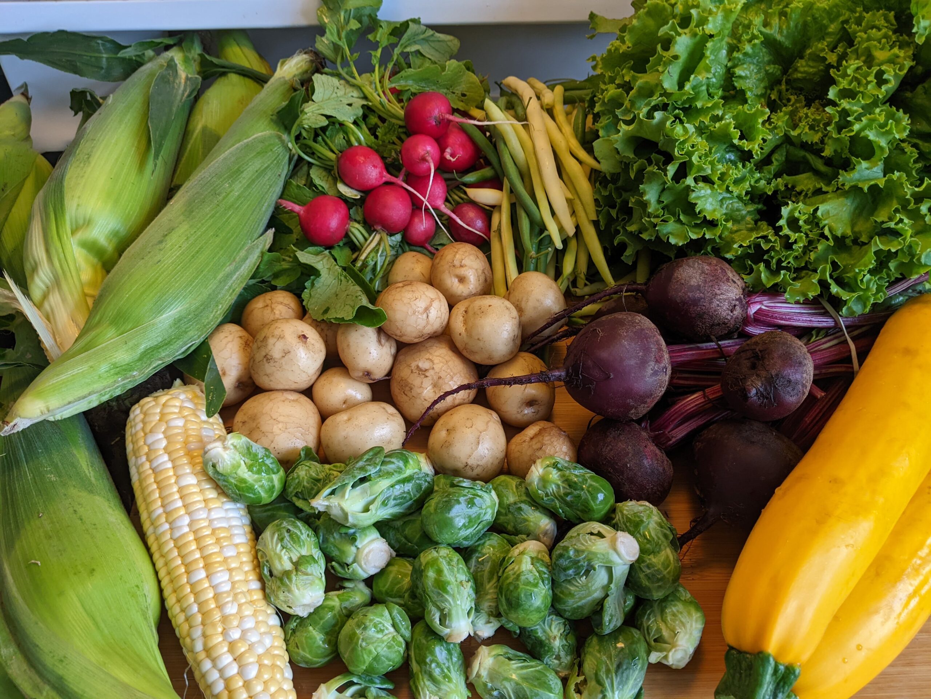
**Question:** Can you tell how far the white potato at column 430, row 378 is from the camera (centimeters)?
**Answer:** about 41.7 centimeters

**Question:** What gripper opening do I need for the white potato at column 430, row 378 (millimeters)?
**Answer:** about 45 millimeters

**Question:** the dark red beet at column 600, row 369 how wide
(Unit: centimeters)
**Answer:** about 4.7 centimeters

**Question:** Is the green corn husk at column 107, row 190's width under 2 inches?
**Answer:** no

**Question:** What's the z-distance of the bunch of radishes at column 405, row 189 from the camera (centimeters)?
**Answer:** about 47.7 centimeters

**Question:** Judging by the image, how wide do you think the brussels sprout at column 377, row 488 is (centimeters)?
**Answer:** about 3.2 centimeters

